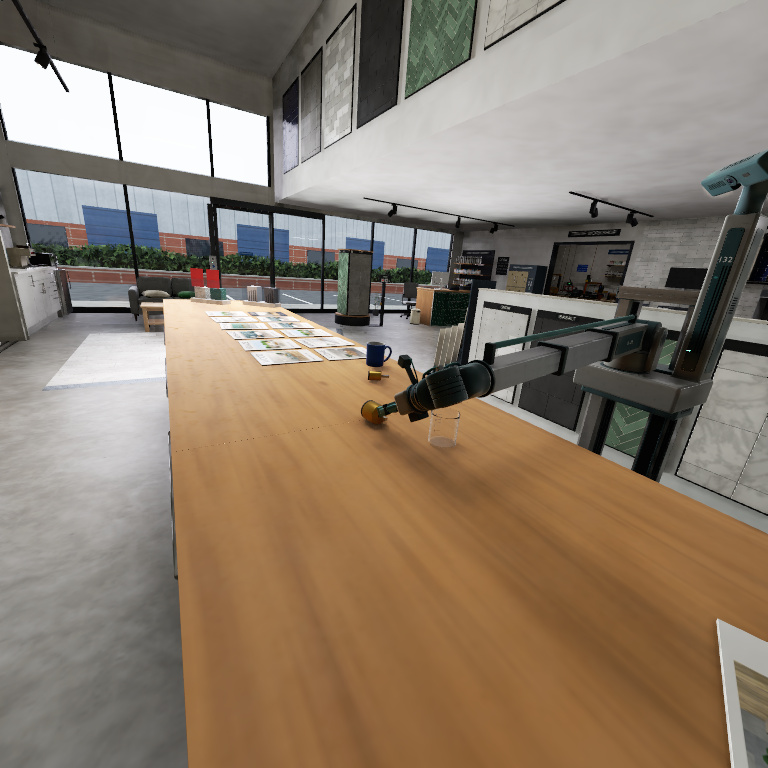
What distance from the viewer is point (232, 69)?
7219mm

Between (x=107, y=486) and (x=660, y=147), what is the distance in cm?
528.8

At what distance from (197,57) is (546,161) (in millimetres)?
7270

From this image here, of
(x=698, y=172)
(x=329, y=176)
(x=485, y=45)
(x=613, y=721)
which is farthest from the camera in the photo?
(x=329, y=176)

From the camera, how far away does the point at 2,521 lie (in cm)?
173.5

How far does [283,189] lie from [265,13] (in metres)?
2.673

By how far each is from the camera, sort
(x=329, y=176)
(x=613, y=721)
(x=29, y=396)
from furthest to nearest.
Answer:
(x=329, y=176)
(x=29, y=396)
(x=613, y=721)

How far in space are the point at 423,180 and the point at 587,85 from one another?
3.151 m

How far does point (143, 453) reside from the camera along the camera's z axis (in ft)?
7.893

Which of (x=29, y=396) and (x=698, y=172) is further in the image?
(x=698, y=172)

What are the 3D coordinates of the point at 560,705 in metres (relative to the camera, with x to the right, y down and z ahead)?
(0.177, 0.322, 0.355)

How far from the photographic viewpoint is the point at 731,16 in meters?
1.728

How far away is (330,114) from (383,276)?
319.5cm

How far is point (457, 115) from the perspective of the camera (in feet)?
10.513

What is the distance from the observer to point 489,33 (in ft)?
9.214

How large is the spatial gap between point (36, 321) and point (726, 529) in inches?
296.58

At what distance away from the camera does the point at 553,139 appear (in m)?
3.394

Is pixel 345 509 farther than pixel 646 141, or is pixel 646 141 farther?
pixel 646 141

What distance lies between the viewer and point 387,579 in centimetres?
48.3

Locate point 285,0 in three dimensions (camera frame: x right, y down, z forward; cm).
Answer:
(-147.3, -573.5, 529.6)

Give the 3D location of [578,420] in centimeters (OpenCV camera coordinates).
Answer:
(151.8, 28.5, 276.3)

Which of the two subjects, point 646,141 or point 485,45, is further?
point 646,141

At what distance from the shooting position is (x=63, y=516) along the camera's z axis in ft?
5.894
